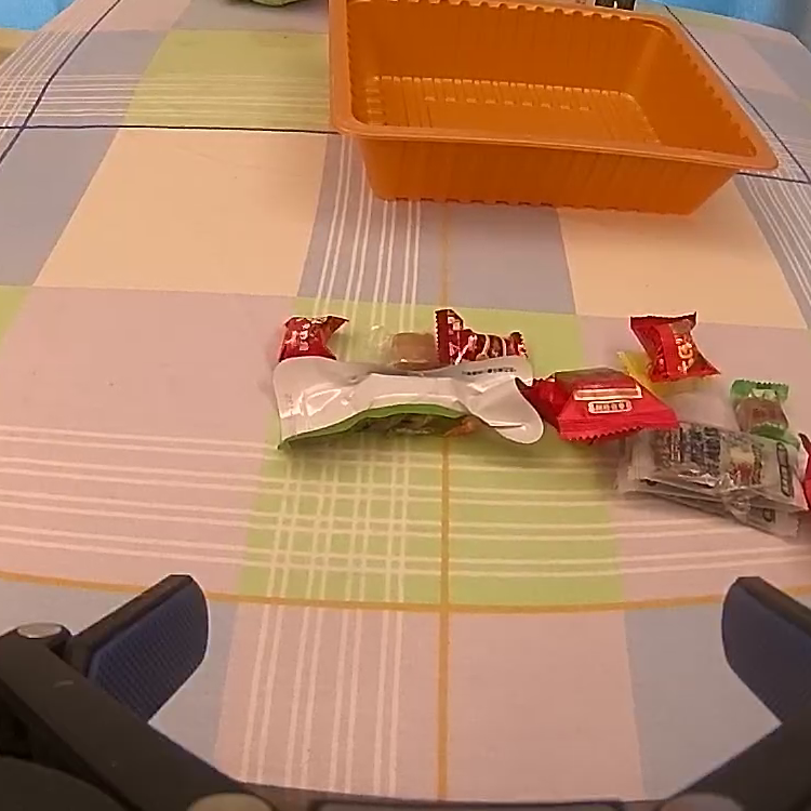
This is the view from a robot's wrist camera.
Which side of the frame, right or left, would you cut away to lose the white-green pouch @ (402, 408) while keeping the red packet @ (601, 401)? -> Left.
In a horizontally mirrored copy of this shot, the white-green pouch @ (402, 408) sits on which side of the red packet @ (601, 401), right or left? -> Right.
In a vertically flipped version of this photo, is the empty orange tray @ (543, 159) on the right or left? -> Right.
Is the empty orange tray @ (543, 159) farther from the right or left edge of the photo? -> Left.
